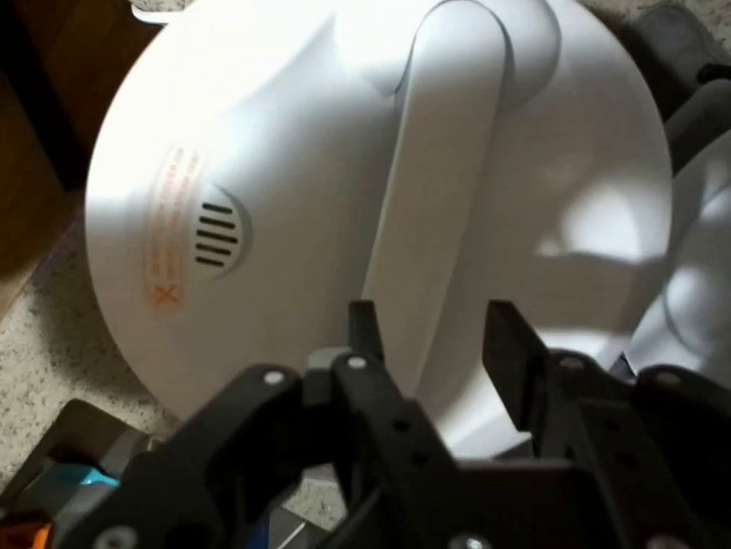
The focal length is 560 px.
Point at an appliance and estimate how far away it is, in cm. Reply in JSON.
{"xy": [346, 178], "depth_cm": 22.2}
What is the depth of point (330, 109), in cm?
21.1
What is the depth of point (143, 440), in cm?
76.1
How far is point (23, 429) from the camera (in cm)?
55.3
